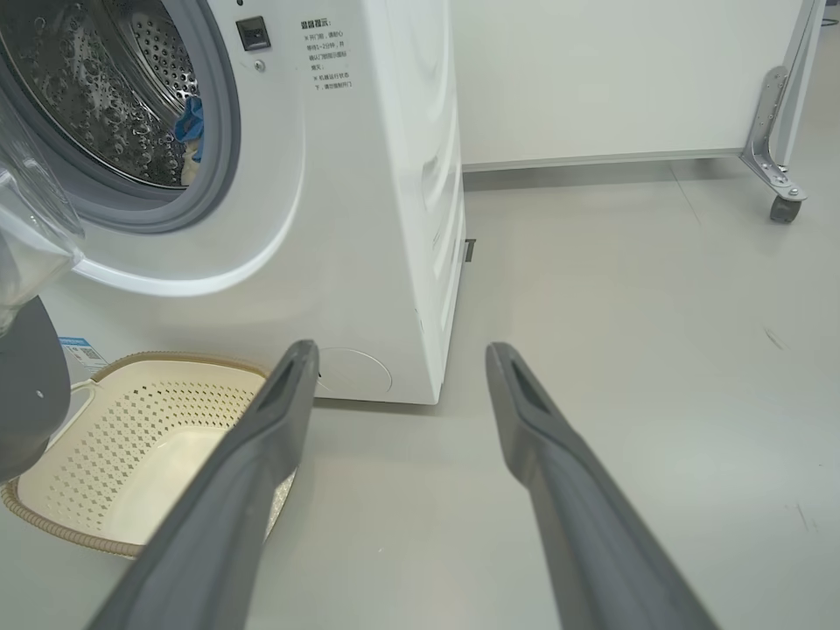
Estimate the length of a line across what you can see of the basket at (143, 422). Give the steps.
Real size ≈ 23.9 cm
Endpoints: (59, 537), (192, 357)
Size in pixels = √((192 − 59)² + (537 − 357)²) = 224 px
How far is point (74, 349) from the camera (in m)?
0.665
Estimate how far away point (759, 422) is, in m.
0.512
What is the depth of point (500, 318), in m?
0.725
